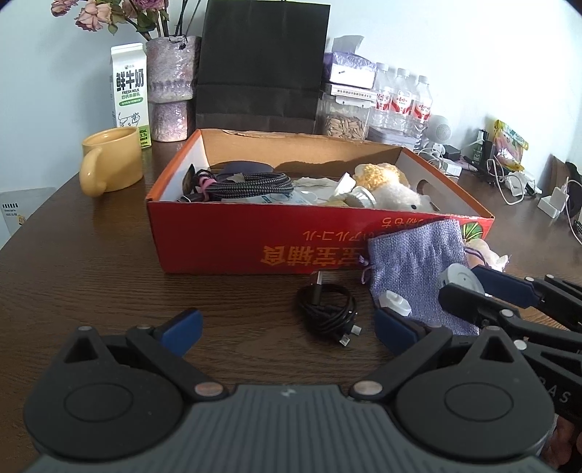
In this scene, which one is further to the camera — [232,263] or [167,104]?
[167,104]

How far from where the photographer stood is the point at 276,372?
16.2 cm

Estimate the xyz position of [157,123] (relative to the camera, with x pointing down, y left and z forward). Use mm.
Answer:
(-267, 296, 517)

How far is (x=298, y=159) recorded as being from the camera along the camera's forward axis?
16.02 inches

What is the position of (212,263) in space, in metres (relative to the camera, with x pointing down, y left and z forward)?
(0.017, 0.063, 0.218)

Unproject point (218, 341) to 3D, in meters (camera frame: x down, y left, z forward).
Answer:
(0.069, 0.050, 0.176)

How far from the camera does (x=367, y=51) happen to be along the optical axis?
54.0 centimetres

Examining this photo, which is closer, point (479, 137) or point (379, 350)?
point (379, 350)

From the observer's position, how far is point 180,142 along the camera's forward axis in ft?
1.783

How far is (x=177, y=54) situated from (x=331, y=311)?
553mm

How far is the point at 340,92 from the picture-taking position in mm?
469

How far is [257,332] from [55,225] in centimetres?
30.7

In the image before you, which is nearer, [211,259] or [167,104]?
[211,259]

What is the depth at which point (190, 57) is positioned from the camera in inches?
17.40

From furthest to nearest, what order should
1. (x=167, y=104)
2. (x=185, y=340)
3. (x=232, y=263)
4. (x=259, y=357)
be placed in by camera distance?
(x=167, y=104)
(x=232, y=263)
(x=259, y=357)
(x=185, y=340)

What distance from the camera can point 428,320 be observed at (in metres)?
0.201

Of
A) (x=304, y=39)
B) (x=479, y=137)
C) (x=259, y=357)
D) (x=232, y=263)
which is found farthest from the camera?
(x=479, y=137)

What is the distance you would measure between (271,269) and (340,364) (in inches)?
3.87

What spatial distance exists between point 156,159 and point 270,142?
231 mm

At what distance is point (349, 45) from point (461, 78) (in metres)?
0.403

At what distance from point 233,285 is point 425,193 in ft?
0.980

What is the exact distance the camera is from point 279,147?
39.2 centimetres

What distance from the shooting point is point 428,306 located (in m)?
0.206
